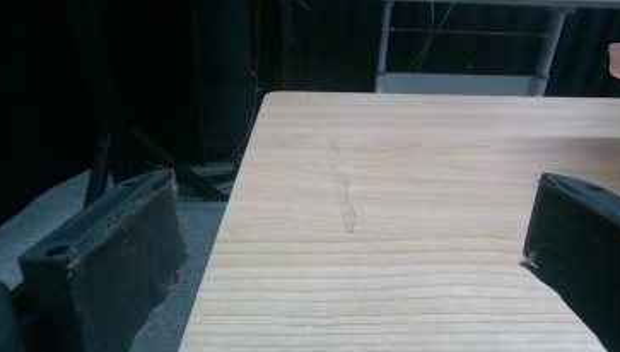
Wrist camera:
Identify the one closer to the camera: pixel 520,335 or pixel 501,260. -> pixel 520,335
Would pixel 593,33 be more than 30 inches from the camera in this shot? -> Yes.
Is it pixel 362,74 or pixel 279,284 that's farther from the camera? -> pixel 362,74
